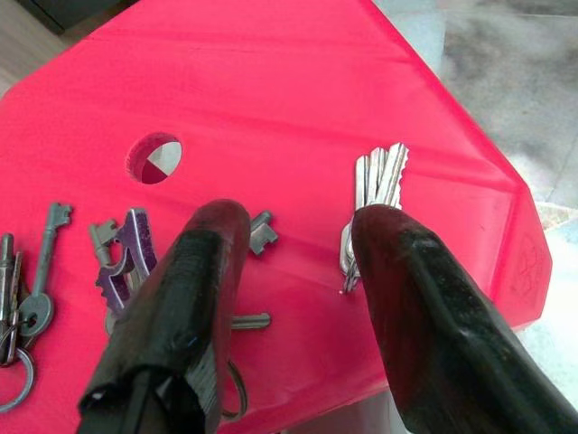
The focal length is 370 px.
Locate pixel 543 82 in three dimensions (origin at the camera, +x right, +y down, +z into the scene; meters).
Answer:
(0.400, -0.205, 0.576)

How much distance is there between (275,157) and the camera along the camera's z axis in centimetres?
15.2

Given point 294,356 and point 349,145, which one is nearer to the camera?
point 294,356

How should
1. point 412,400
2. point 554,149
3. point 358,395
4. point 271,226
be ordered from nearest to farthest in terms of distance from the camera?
point 412,400 < point 358,395 < point 271,226 < point 554,149

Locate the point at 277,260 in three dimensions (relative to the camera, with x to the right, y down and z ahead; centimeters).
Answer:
(-0.4, 1.7, 13.4)

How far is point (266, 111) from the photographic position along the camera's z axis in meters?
0.164

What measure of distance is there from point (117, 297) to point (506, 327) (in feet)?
0.401

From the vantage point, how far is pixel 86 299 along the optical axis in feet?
0.502

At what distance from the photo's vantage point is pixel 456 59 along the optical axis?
639 millimetres

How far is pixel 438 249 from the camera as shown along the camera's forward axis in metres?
0.068

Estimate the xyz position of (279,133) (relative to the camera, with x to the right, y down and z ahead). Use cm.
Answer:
(-0.4, -3.4, 15.6)

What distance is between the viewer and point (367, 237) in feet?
0.322

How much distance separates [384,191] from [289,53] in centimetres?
8.5

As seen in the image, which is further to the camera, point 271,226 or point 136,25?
point 136,25

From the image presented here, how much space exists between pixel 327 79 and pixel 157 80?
94mm

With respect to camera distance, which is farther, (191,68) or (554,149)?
(554,149)

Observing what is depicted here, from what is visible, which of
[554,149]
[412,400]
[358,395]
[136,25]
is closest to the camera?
[412,400]

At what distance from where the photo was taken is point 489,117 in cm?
58.3

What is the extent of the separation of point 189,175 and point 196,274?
0.355 ft

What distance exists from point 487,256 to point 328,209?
5.6cm

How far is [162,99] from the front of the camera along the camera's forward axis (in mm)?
188

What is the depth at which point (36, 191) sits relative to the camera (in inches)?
7.47

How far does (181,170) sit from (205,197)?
0.021 metres
